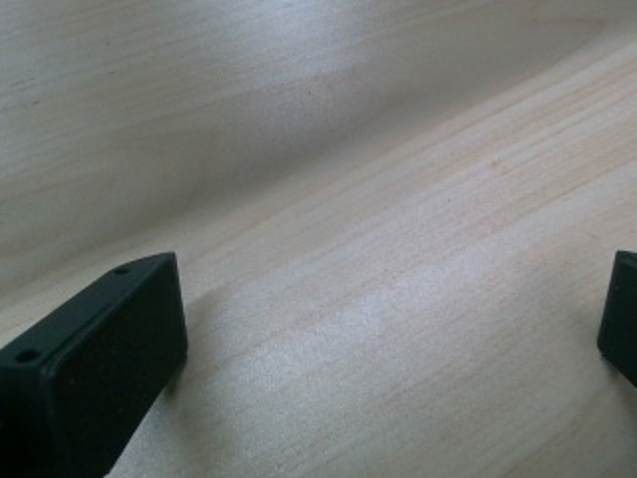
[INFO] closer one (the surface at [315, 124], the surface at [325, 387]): The surface at [325, 387]
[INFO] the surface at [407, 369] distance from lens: 10.8 cm
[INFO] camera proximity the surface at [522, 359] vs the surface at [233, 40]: The surface at [522, 359]
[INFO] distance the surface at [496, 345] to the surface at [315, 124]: 8.8 cm
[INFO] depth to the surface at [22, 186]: 13.7 cm
